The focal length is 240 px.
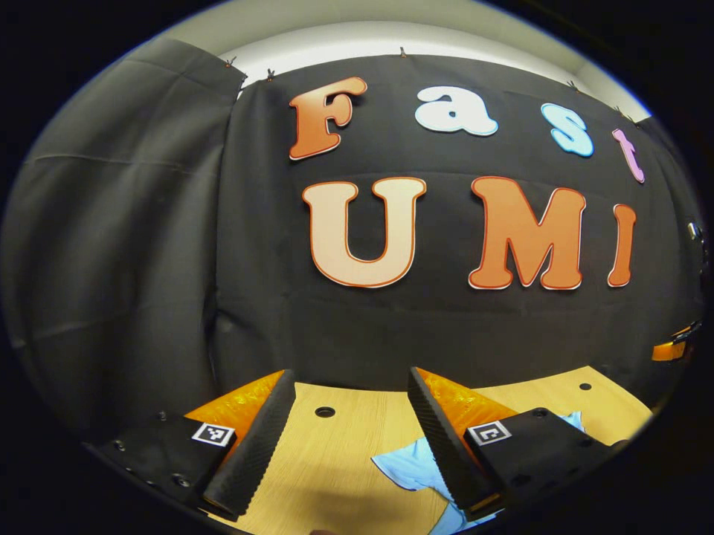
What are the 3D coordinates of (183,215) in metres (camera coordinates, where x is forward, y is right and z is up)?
(0.516, -0.478, 0.166)

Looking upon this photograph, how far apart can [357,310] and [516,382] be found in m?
0.581

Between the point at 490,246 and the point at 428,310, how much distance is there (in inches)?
9.56

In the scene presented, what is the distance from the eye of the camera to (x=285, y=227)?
689mm

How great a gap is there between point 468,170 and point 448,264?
0.278 metres

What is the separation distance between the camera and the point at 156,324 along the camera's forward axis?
430mm

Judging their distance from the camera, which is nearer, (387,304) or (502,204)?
(502,204)

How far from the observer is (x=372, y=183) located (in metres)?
0.593

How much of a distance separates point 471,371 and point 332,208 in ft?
2.206

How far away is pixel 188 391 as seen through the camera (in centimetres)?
46.4

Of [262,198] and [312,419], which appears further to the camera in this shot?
[262,198]

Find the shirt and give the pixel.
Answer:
[413,467]

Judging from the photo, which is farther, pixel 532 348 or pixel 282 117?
pixel 282 117

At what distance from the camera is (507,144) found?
440 mm

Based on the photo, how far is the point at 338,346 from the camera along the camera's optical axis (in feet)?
2.210

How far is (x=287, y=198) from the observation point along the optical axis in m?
0.678

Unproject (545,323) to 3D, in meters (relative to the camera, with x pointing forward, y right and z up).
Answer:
(0.481, 0.515, -0.169)

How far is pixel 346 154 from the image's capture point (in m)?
0.607
